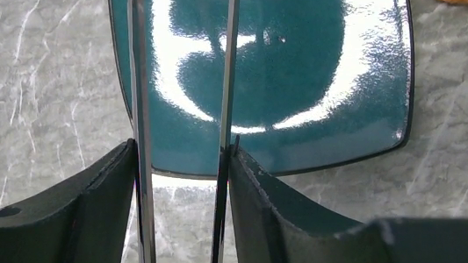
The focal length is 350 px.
| L/R of the teal plate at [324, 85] w.r.t. gripper | Right |
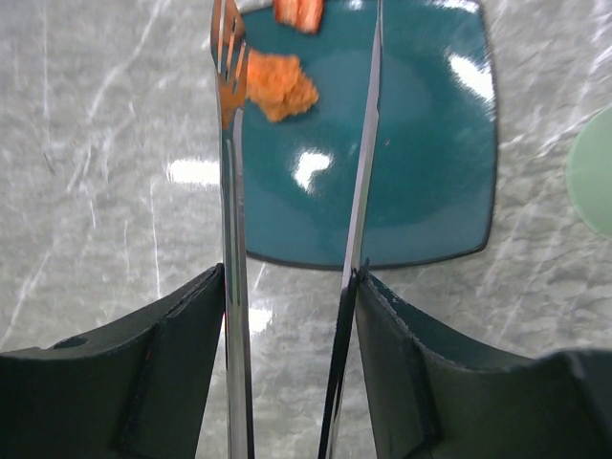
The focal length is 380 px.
| L/R of the teal plate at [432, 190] w.r.t. gripper | Right |
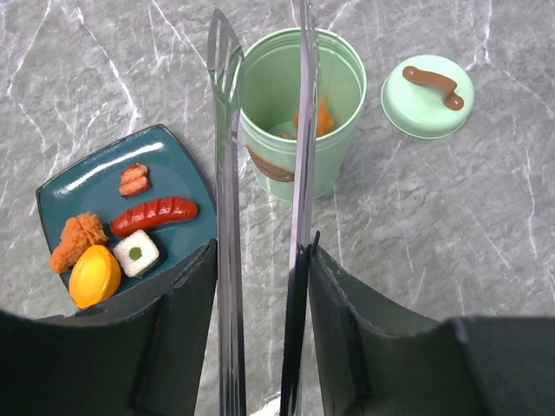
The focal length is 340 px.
| L/R of the food at [83, 231] w.r.t. gripper | Left |
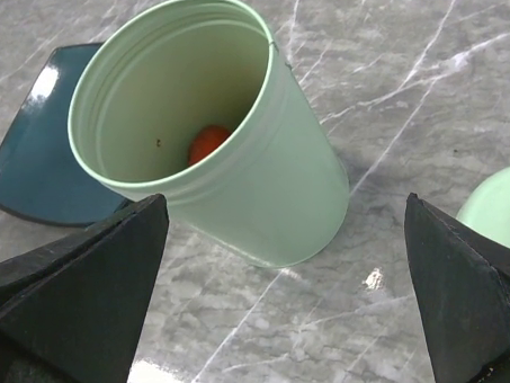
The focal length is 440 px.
| L/R of the dark teal square plate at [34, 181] w.r.t. gripper | Left |
